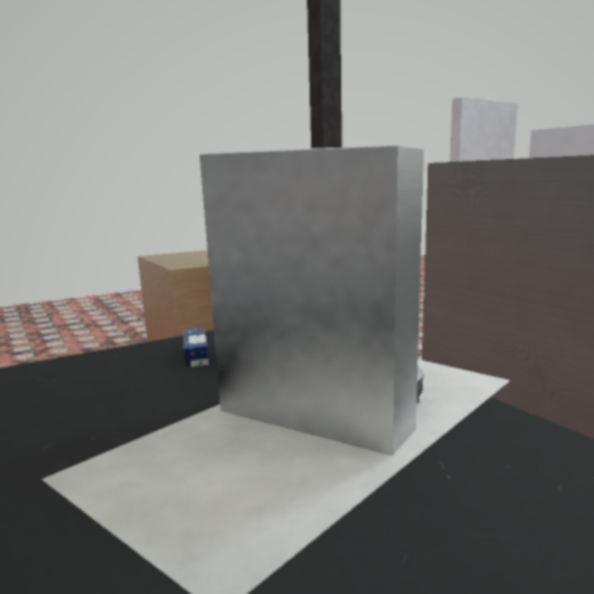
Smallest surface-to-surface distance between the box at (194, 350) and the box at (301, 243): 0.120 m
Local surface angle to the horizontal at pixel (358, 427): 90°
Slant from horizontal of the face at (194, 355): 90°
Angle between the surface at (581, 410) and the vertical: 0°
